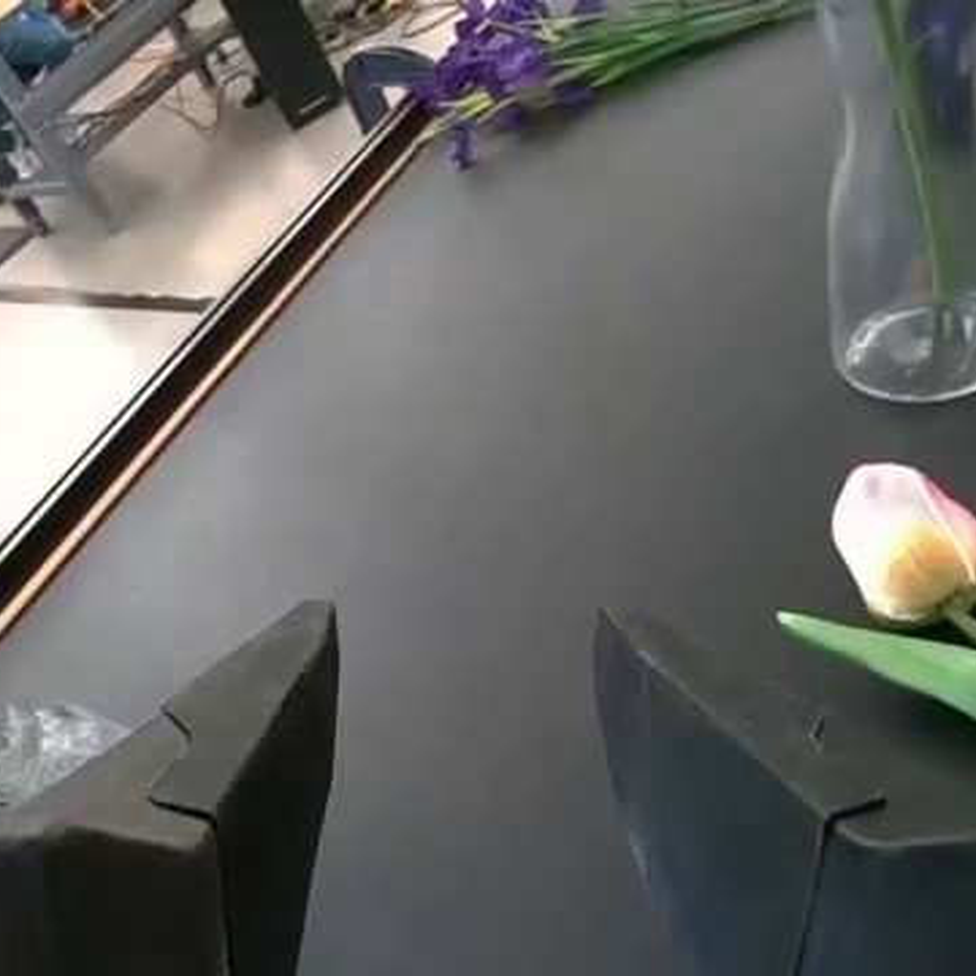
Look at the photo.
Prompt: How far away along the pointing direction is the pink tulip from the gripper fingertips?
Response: 114 millimetres.

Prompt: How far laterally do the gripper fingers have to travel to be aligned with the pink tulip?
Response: Right: 125 millimetres.

